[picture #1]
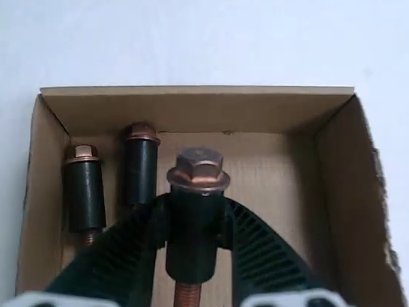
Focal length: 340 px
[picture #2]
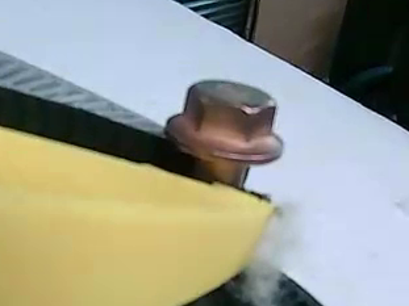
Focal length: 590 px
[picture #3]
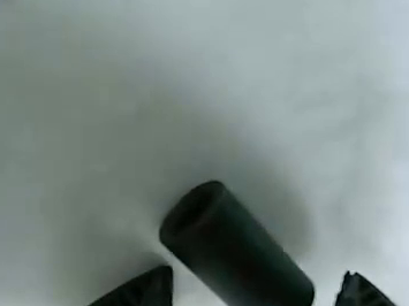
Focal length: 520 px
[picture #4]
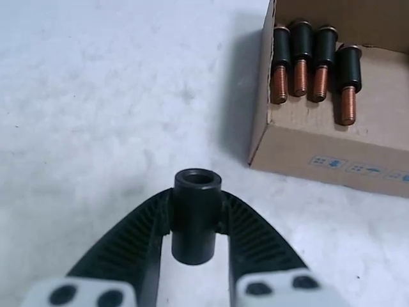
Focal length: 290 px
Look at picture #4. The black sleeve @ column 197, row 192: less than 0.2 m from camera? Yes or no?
Yes.
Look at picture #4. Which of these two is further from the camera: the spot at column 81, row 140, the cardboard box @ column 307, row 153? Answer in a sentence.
I'd go with the spot at column 81, row 140.
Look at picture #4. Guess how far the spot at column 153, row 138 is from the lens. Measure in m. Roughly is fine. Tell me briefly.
Estimated at 0.20 m.
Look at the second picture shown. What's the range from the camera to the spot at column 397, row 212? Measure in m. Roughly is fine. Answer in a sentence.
It's 0.37 m away.
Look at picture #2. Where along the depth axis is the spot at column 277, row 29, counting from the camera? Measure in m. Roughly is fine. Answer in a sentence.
The depth is 1.12 m.
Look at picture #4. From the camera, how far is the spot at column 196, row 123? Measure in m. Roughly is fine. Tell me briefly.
Looks like 0.21 m.
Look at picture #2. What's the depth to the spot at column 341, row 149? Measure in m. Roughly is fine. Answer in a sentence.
It's roughly 0.42 m from the lens.
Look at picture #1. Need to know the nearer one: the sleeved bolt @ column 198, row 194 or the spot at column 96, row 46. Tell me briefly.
Looks like the sleeved bolt @ column 198, row 194.
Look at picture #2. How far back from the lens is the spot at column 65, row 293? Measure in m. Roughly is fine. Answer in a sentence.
It's about 0.07 m away.
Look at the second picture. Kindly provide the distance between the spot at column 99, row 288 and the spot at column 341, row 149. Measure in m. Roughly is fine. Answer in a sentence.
The distance is about 0.36 m.
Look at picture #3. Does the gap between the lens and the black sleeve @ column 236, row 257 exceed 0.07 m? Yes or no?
Yes.
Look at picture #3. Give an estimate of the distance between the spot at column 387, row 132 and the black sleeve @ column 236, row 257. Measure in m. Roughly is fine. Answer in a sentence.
The distance is about 0.06 m.
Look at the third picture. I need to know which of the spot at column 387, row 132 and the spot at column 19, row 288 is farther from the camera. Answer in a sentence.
The spot at column 387, row 132 is further away.
